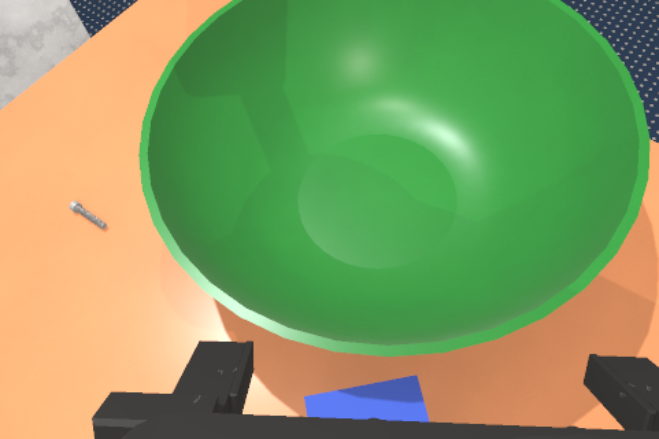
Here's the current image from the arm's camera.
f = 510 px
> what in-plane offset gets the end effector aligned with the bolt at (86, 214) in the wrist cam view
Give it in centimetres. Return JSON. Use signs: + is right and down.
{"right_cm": -12.9, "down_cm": -1.9}
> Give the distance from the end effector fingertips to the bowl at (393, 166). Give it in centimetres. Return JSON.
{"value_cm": 10.5}
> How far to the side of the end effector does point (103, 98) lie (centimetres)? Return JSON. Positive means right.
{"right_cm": -13.8}
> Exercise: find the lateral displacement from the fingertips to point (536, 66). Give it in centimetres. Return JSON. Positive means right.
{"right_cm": 5.4}
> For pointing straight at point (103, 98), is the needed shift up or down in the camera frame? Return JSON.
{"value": "up"}
